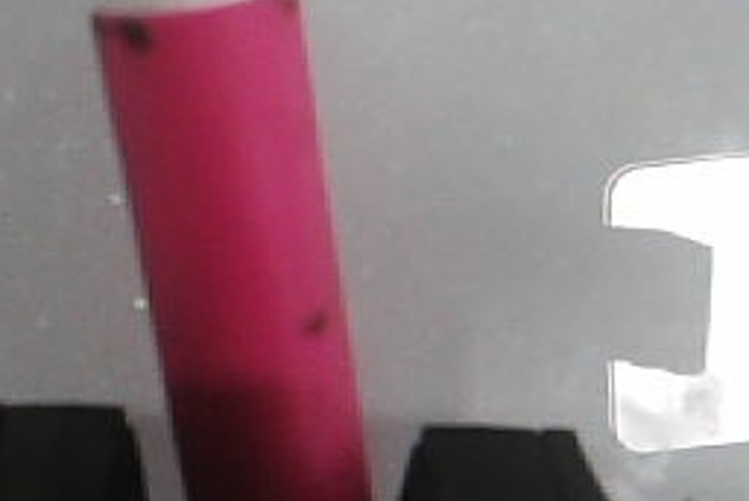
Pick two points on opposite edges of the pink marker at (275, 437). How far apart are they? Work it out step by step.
Physical size ~ 1.4 cm
Edges: (179, 456), (360, 422)
Size in pixels = sqrt((360 - 179)**2 + (456 - 422)**2) = 184 px
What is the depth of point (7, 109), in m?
0.11
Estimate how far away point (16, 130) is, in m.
0.11
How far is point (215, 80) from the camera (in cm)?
9.7
